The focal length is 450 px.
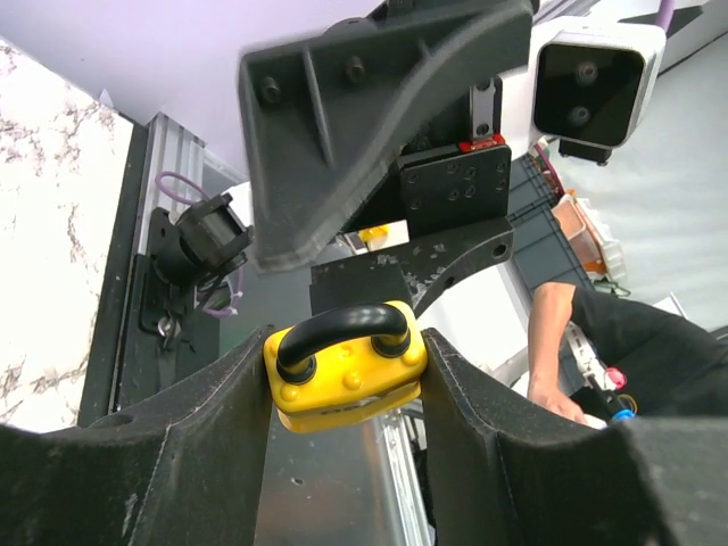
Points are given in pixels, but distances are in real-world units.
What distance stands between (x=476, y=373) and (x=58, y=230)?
550mm

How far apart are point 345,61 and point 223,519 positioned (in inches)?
5.27

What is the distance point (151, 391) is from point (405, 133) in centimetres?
47.3

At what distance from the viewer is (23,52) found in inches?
22.61

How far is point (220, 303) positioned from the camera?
2.101ft

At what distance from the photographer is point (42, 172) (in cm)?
51.5

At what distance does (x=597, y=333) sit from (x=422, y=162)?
964 mm

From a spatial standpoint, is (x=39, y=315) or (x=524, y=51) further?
(x=39, y=315)

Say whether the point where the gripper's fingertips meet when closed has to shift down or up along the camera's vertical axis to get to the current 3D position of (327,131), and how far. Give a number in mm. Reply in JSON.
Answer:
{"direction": "up", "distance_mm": 64}

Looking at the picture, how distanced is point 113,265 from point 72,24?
0.35 metres

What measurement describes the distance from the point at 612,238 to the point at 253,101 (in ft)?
8.20

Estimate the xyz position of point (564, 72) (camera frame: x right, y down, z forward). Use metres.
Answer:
(0.083, -0.087, 0.186)

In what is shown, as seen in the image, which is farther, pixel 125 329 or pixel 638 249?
pixel 638 249

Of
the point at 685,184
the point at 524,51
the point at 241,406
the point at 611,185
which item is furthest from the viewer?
the point at 611,185

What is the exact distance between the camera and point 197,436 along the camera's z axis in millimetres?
62

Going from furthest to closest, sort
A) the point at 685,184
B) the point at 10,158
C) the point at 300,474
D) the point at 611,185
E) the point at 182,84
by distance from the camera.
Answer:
the point at 611,185, the point at 685,184, the point at 182,84, the point at 300,474, the point at 10,158

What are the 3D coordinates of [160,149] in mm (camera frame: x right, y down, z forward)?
(-327, -204, 701)

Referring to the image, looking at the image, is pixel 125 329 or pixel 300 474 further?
pixel 300 474

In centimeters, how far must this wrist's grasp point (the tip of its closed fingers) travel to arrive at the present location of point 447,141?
10.2

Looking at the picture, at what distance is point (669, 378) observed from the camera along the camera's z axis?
0.90 metres

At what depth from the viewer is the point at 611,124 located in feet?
0.61

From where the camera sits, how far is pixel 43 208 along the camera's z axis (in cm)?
49.5

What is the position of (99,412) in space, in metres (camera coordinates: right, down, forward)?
(-0.268, 0.134, 0.442)

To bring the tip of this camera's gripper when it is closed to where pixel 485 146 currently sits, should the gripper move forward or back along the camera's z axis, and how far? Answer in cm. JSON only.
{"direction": "forward", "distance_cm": 4.4}

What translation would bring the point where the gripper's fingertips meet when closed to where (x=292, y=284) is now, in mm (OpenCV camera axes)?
(-131, -7, 676)

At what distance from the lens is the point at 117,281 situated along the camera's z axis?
52.9 centimetres

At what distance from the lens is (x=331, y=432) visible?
2.357 feet
